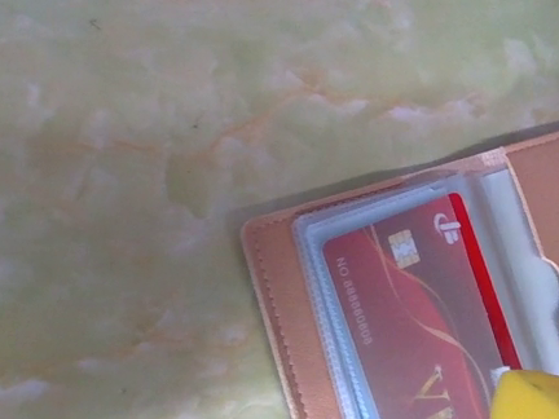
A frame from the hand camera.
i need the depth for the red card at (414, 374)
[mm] Somewhere near 164 millimetres.
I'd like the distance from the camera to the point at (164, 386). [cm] The camera is 14.3 centimetres from the point at (164, 386).
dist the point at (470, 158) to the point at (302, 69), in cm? It's about 7.0 centimetres.
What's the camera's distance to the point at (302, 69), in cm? Its depth is about 17.2 centimetres.
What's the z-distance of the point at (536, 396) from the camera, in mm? I'd say 86 millimetres.
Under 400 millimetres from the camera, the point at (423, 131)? yes
